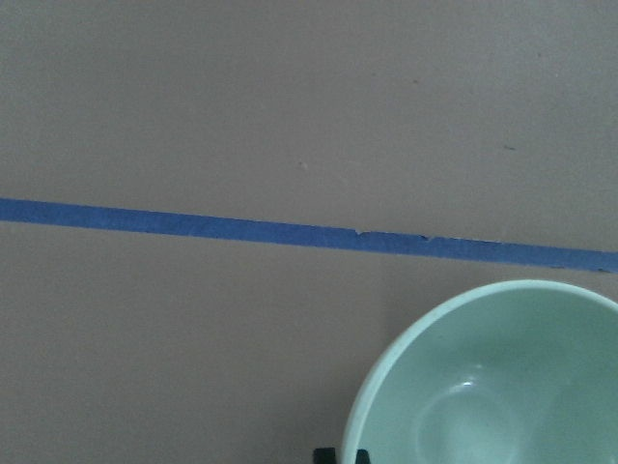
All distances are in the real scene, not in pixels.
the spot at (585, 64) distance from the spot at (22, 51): 27.7 cm.
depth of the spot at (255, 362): 19.3 cm.
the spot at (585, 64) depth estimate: 23.1 cm.
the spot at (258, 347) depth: 19.4 cm.
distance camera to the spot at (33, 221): 19.5 cm.
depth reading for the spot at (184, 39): 21.5 cm.
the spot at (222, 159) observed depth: 20.7 cm.
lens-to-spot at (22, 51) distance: 20.8 cm.
